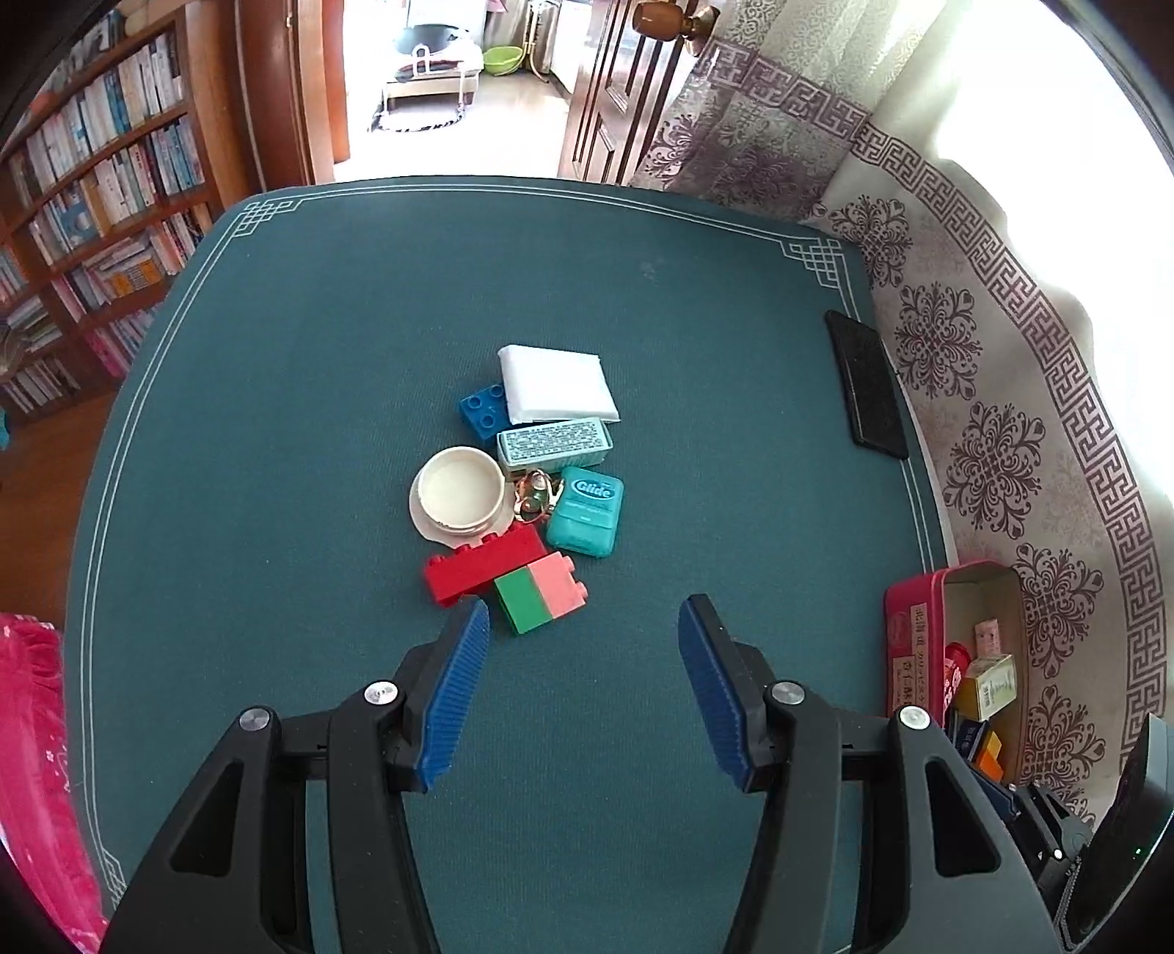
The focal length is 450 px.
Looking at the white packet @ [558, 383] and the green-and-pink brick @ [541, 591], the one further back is the white packet.
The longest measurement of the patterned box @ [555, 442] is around 2.7 in.
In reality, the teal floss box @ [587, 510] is 1.5 in wide.
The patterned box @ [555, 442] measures 1.1 in across.
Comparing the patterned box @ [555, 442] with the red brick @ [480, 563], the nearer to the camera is the red brick.
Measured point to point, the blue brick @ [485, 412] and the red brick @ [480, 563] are 3.8 in apart.
